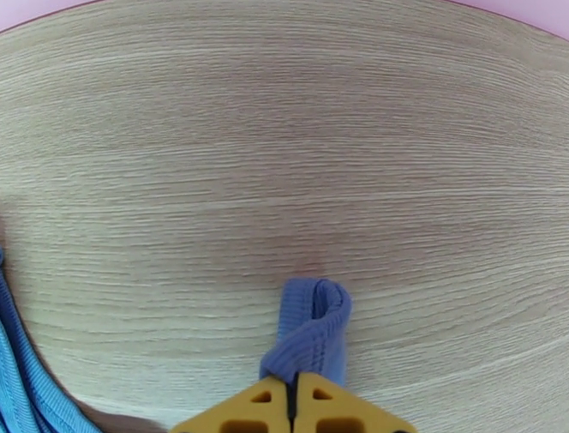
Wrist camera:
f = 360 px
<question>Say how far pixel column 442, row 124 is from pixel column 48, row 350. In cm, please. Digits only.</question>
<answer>21.5</answer>
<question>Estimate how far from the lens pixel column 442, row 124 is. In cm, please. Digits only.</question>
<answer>15.3</answer>
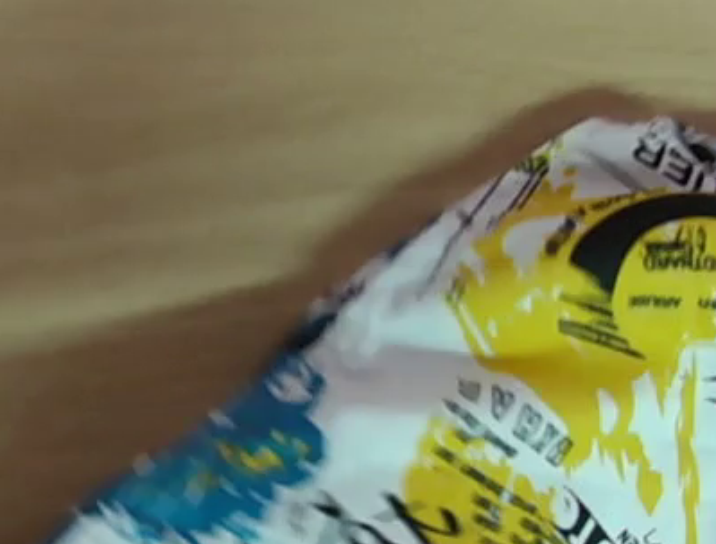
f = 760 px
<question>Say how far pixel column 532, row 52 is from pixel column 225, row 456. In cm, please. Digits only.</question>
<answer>15.7</answer>
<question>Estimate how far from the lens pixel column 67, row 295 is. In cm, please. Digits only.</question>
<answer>18.4</answer>
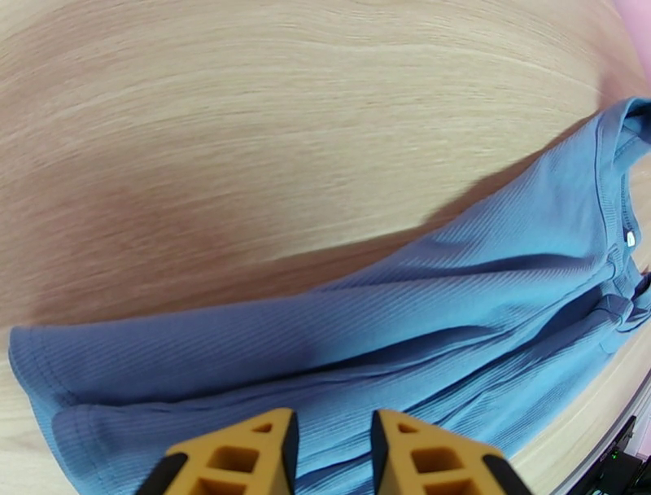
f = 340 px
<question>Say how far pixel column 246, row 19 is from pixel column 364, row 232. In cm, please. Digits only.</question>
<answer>9.9</answer>
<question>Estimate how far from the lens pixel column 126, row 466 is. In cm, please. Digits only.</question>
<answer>8.1</answer>
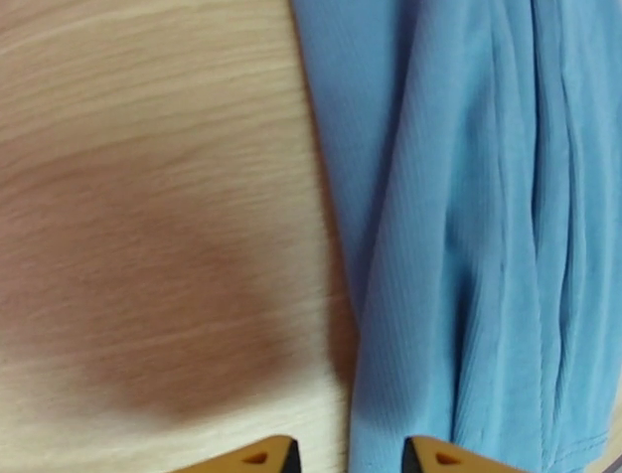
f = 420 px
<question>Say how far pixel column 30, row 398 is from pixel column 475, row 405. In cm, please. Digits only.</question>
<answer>14.4</answer>
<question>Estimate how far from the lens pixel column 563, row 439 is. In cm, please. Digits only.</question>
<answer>16.1</answer>
